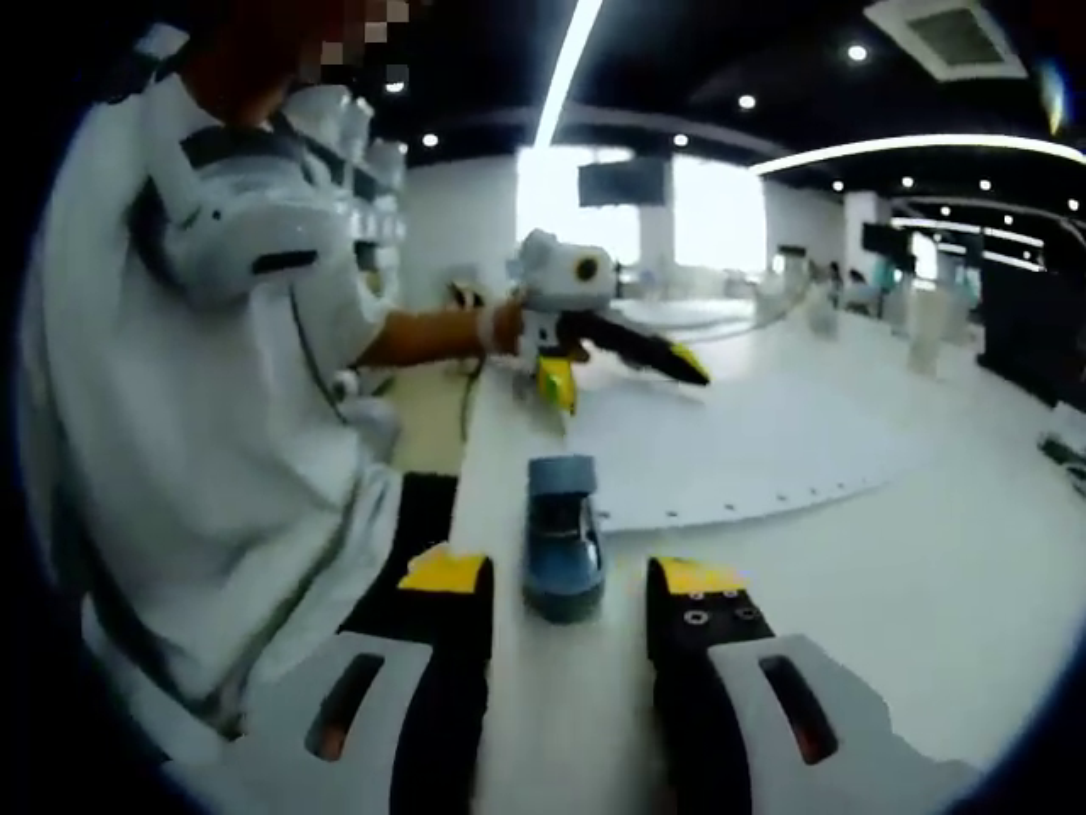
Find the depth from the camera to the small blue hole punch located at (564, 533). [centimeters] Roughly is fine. roughly 12 cm
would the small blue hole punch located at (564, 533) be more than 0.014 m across yes
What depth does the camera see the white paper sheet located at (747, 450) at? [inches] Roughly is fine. roughly 8 in
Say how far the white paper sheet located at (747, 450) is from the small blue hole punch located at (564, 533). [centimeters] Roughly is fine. roughly 15 cm
